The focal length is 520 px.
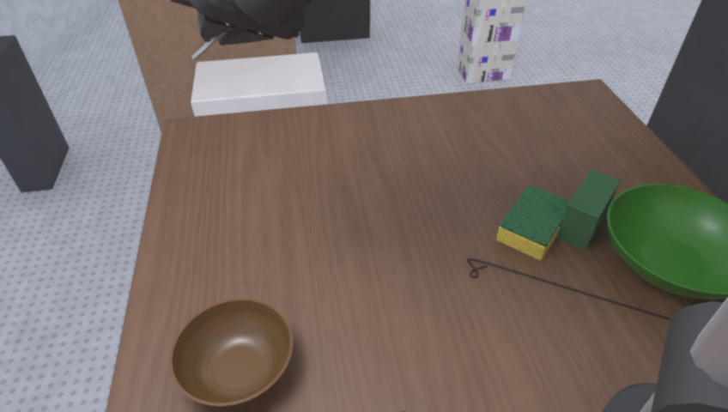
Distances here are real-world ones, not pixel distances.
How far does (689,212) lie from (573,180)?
165mm

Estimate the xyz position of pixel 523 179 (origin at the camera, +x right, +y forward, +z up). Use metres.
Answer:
(0.254, 0.837, 0.042)

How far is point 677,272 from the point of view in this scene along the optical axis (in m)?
0.69

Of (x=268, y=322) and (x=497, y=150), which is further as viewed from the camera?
(x=497, y=150)

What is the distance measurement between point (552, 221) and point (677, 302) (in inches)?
7.07

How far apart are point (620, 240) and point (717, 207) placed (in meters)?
0.14

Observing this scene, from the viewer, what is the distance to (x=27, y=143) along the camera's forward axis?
2068 mm

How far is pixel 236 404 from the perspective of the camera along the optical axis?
1.716 ft

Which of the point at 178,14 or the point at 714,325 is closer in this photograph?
the point at 714,325

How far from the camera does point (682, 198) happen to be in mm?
745

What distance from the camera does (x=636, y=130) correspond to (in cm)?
93.4

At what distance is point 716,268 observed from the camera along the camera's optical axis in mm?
694

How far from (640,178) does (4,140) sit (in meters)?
2.21

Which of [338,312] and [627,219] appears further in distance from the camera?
[627,219]

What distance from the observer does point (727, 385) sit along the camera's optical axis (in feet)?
1.25

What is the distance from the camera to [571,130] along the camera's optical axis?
93.7 centimetres

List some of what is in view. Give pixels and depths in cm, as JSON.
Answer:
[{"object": "block", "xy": [587, 209], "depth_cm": 69.1}, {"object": "bowl", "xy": [673, 239], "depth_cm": 73.5}, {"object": "sponge", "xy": [533, 221], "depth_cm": 72.0}]

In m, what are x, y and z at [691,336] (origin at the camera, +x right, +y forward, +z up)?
(0.271, 0.433, -0.108)
